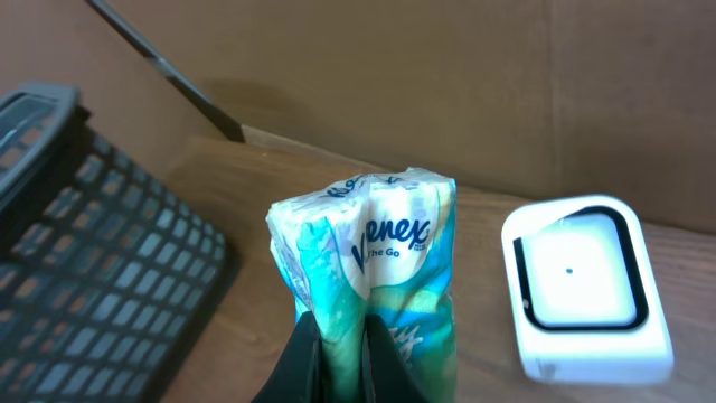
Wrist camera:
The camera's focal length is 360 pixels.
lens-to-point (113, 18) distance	0.709 meters
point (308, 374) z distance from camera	0.064 meters
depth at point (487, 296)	0.341 meters
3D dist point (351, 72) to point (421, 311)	0.319 meters
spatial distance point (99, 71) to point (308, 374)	0.861 meters
